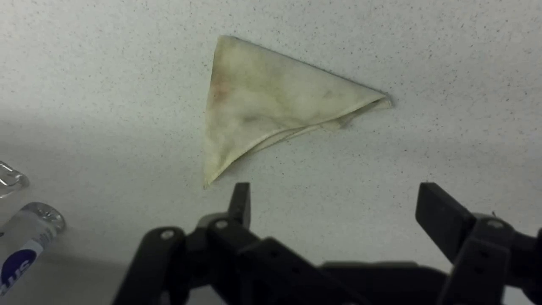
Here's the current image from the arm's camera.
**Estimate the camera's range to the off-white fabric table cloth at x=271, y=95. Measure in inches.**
Looks like 14.1 in.

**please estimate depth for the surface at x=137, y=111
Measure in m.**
It's 0.410 m away.

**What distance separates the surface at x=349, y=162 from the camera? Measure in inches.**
Approximately 16.1 in.

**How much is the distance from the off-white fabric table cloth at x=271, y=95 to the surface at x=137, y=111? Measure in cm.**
Estimated: 18.5 cm.

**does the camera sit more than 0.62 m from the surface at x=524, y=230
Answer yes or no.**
No.

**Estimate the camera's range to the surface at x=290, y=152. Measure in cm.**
41.1 cm.

